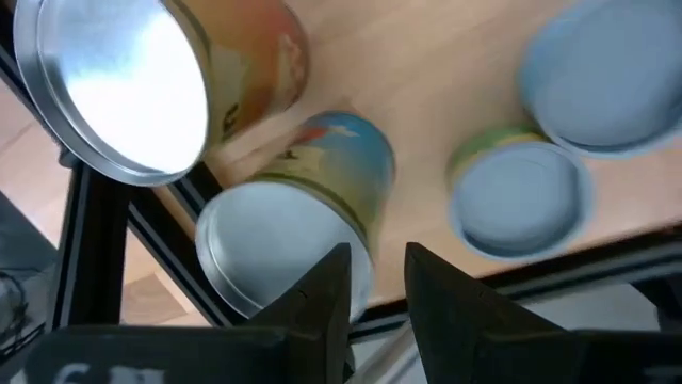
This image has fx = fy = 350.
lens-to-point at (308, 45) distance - 0.178 meters
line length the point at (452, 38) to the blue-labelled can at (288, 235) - 0.124 meters
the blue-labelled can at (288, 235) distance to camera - 0.112 meters
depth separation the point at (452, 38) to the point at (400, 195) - 0.043 meters
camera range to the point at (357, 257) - 0.110 meters
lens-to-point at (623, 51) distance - 0.148 meters
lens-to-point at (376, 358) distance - 0.213 meters
